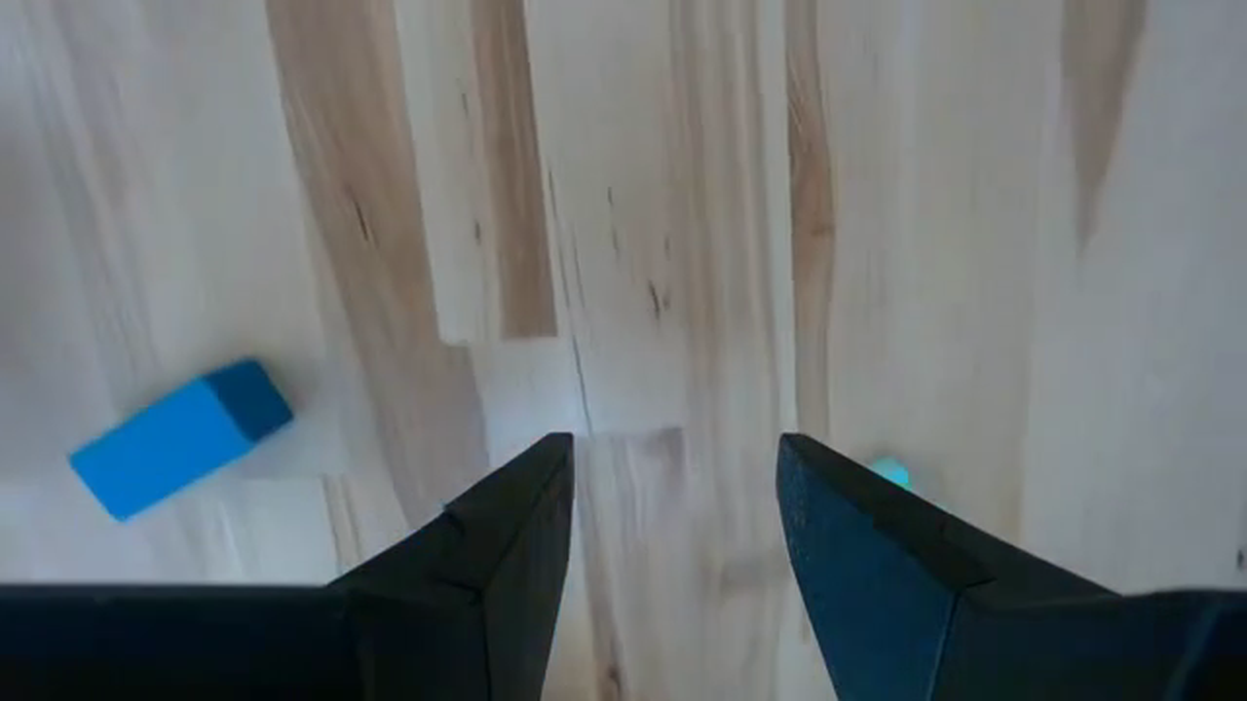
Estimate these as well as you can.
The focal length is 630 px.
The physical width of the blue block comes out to 3.0 centimetres.
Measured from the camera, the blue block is 20.9 centimetres away.
